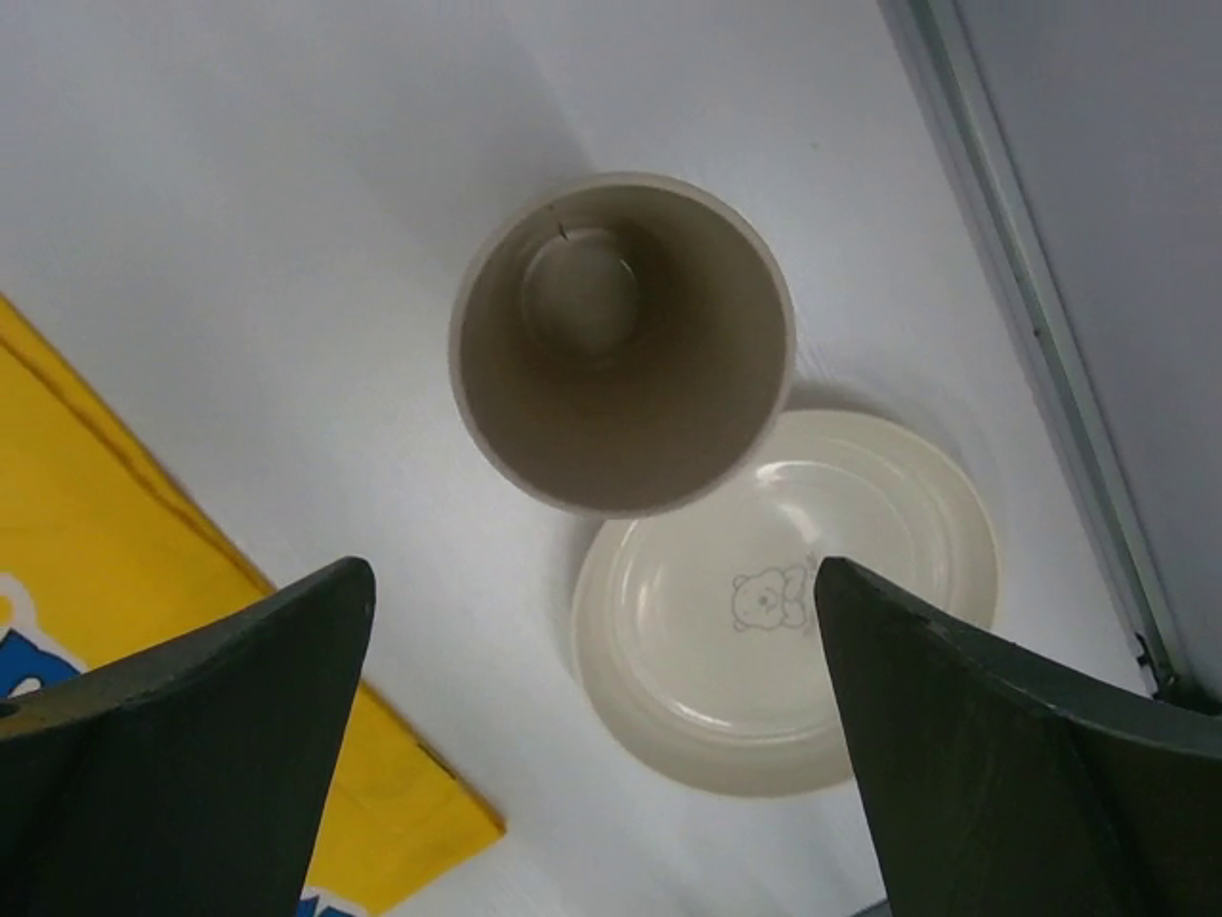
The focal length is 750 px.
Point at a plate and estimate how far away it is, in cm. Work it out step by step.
Position in the image: (697, 648)
Opposite edges: (606, 724), (976, 498)
Size in pixels = sqrt((976 - 606)**2 + (724 - 498)**2) = 434 px
Physical size ~ 19.7 cm
Distance = focal length * physical size / size in pixels = 750 * 19.7 / 434 = 34.0 cm
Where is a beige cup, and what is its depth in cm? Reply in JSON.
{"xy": [621, 333], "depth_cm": 30.9}
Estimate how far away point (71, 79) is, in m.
0.260
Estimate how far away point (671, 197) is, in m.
0.179
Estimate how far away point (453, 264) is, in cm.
29.4
